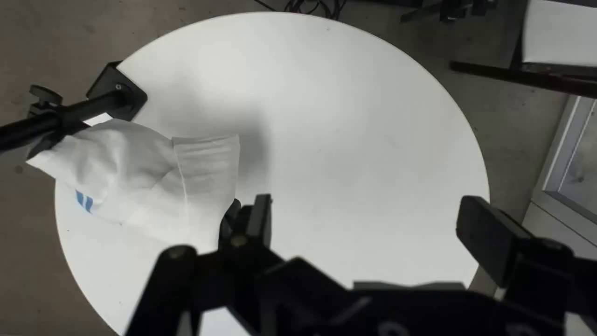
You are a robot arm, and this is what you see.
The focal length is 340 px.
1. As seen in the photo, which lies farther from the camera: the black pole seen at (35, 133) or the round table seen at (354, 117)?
The round table.
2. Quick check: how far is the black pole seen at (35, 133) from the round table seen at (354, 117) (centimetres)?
47.0 cm.
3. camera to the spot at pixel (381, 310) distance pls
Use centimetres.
8.1 cm.
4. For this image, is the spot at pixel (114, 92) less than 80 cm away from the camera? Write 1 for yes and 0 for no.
1
